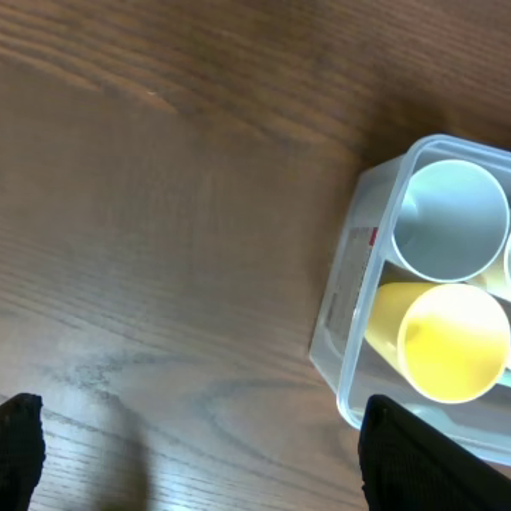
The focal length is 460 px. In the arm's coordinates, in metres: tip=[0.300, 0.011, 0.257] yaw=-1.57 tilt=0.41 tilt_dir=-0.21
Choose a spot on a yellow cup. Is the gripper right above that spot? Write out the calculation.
Yellow cup: at (439, 325)
Spot straight below the gripper: (162, 279)
Offset right in the image ≈ 0.191 m
Offset up in the image ≈ -0.025 m
Image right, in the arm's axes = (cos(yaw), sin(yaw)) = (cos(-1.57), sin(-1.57)) = (0.001, -1.000)
Image up, in the arm's axes = (-sin(yaw), cos(yaw)) = (1.000, 0.001)
Move = offset right · image right + offset up · image up = 0.191 · (0.001, -1.000) + (-0.025) · (1.000, 0.001) = (-0.025, -0.191) m
Goal = tip + move = (0.300, 0.011) + (-0.025, -0.191) = (0.275, -0.180) m
Distance to move = √((-0.025)² + (-0.191)²) = 0.193 m
Lined up (within 0.02 m)? 0.193 ≥ 0.02, so no
